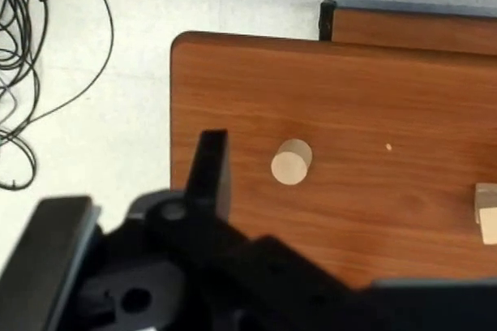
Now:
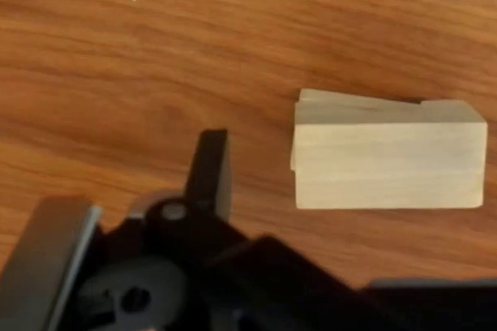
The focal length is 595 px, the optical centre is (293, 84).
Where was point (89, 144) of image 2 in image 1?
[373, 217]
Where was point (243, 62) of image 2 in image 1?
[444, 173]
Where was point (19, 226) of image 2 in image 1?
[342, 257]
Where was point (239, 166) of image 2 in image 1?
[447, 222]
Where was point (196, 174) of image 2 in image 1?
on the gripper
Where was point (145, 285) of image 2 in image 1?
on the gripper
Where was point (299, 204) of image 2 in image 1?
[485, 241]
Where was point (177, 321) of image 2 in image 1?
on the gripper
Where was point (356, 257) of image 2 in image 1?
out of view
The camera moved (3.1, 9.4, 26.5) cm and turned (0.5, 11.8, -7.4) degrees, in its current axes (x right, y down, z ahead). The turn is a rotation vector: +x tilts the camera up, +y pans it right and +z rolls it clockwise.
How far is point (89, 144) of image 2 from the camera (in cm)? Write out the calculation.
In image 1: (373, 217)
Lens distortion: small
Corrected for the turn = (373, 217) rotated by (-0.5, -11.8, 7.4) degrees = (232, 223)
Parallax in x = 232 − 89 = 143 px
Pixels from centre = 232 − 293 = -61 px
Depth = (focal length × move right − pixels from centre × move ahead) / parallax = (595 × 3.1 − (-61) × 26.5) / 143 = (1844.5 − (-1616.5)) / 143 = 3461 / 143 = 24.2 cm
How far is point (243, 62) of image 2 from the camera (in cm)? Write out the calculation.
In image 1: (444, 173)
Lens distortion: small
Corrected for the turn = (444, 173) rotated by (-0.5, -11.8, 7.4) degrees = (306, 186)
Parallax in y = 186 − 62 = 124 px
Pixels from centre = 186 − 84 = 102 px
Depth = (focal length × move down − pixels from centre × move ahead) / parallax = (595 × 9.4 − 102 × 26.5) / 124 = (5593 − 2703) / 124 = 2890 / 124 = 23.3 cm
